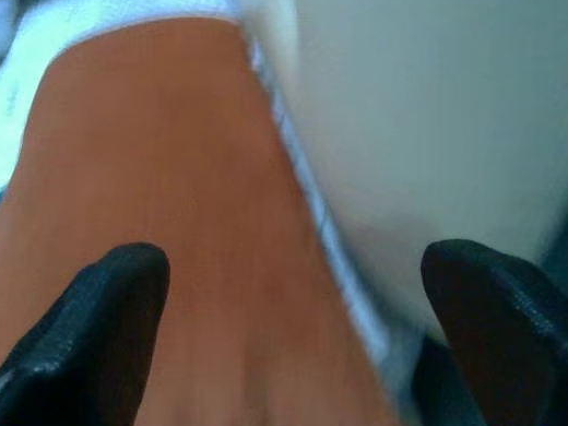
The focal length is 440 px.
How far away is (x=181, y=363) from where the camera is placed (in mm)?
171

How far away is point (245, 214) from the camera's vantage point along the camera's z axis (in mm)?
229

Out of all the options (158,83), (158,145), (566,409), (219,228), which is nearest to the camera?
(566,409)

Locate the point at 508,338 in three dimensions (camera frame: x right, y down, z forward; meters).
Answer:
(0.037, 0.020, 0.073)

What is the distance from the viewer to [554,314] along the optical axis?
0.067m

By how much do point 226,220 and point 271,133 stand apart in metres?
0.094

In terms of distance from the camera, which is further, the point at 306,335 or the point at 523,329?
the point at 306,335

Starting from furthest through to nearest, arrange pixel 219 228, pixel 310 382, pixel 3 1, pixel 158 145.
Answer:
pixel 3 1 > pixel 158 145 > pixel 219 228 > pixel 310 382

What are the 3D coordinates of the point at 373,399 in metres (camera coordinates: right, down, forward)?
(0.035, 0.074, 0.175)

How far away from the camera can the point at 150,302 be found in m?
0.089

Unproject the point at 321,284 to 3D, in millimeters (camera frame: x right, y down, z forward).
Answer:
(18, 34, 211)

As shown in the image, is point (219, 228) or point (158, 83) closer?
point (219, 228)

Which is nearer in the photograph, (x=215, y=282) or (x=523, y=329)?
(x=523, y=329)

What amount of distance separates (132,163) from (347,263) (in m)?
0.140

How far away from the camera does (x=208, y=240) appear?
0.212m

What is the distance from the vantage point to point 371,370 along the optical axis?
0.188m

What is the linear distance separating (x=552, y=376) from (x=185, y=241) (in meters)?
0.171

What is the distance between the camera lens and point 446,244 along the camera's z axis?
0.100 m

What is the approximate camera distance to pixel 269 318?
18.6cm

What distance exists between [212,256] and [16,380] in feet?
0.499

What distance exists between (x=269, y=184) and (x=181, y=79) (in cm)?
13.7

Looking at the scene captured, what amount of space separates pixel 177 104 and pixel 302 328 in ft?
0.623

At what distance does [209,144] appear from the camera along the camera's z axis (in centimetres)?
27.1
